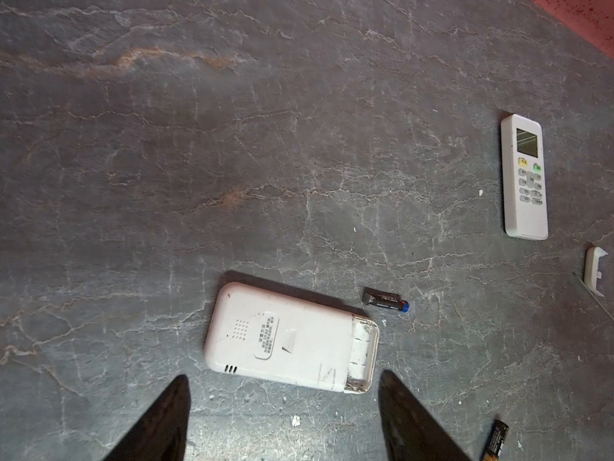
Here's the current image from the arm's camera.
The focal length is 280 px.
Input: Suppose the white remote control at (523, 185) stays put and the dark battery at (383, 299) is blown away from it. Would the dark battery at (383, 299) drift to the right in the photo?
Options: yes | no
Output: no
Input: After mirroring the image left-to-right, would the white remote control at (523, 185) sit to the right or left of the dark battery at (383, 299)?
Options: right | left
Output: left
